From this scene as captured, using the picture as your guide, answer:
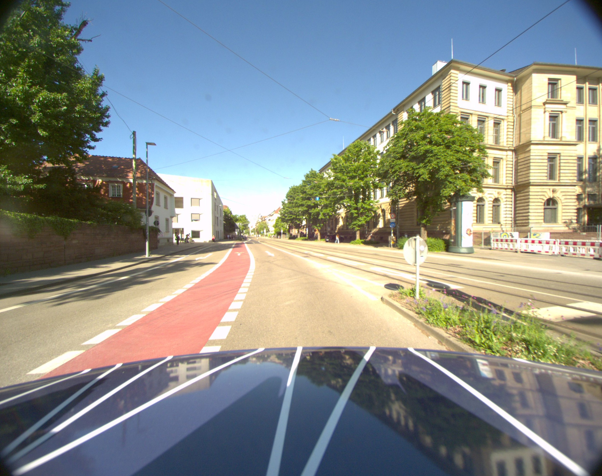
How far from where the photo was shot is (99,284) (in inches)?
330

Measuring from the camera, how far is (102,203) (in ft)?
56.8

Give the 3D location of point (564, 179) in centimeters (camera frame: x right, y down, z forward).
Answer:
(2916, -649, 2398)

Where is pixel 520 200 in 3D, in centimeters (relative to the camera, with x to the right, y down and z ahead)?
(2502, -431, 2473)

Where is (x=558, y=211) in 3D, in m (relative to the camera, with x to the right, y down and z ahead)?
(28.79, -2.98, 24.22)

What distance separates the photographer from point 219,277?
8854 millimetres

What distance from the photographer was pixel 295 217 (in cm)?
6018

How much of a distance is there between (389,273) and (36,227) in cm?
1576

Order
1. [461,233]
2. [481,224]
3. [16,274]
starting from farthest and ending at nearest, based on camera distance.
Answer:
1. [481,224]
2. [461,233]
3. [16,274]

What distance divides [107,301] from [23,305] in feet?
7.38

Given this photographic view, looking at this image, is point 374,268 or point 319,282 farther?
point 374,268

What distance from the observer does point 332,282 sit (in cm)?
746

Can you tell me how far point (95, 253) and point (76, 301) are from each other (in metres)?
10.5

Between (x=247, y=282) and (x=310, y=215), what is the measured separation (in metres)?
42.0

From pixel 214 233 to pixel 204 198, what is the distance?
8.33m

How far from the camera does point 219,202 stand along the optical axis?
2384 inches

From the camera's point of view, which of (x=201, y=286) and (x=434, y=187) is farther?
(x=434, y=187)

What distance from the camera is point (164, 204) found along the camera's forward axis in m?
28.9

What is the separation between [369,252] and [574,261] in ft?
38.6

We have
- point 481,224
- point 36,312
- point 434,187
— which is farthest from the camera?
point 481,224

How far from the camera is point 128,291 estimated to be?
705 cm

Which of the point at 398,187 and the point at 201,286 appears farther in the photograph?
the point at 398,187

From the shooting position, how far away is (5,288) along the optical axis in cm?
726
